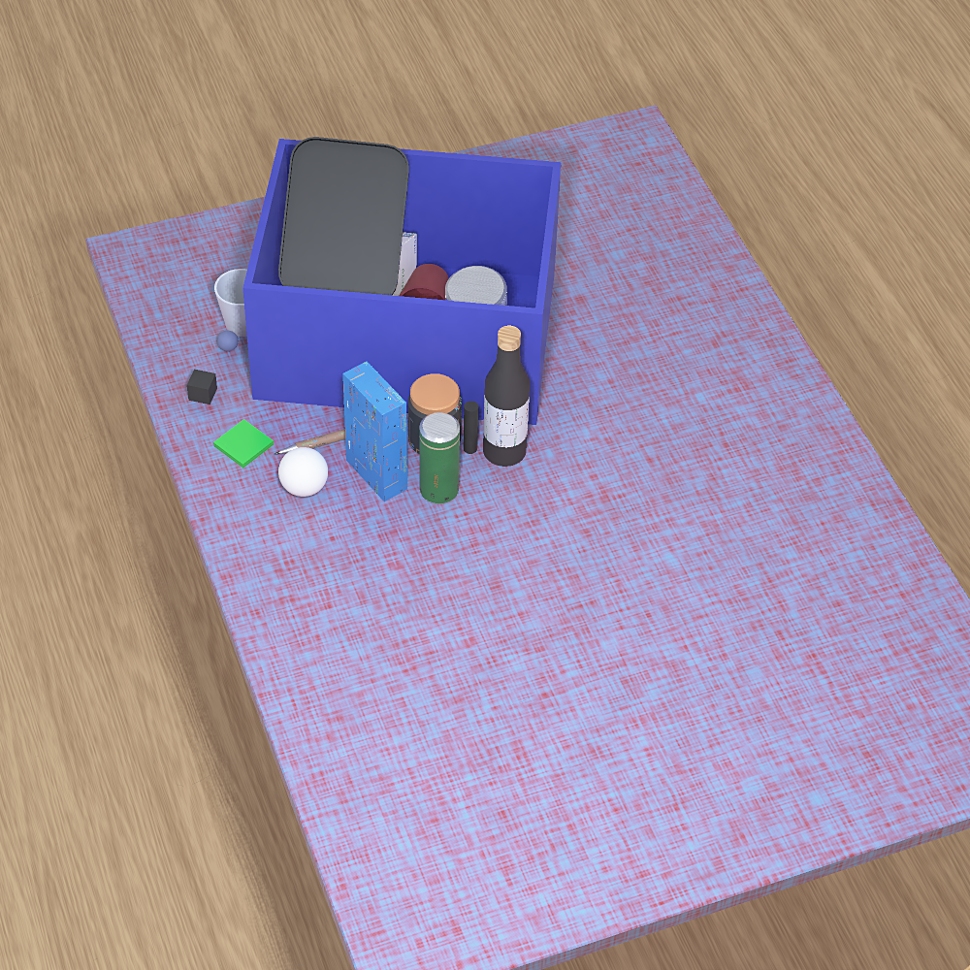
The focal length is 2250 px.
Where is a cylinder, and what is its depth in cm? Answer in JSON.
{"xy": [470, 427], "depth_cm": 305.2}
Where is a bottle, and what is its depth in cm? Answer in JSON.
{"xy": [506, 403], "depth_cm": 298.2}
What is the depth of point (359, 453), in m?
3.029
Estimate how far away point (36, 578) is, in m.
3.717
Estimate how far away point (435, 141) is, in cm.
443.2
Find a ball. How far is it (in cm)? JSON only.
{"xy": [227, 340], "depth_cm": 318.7}
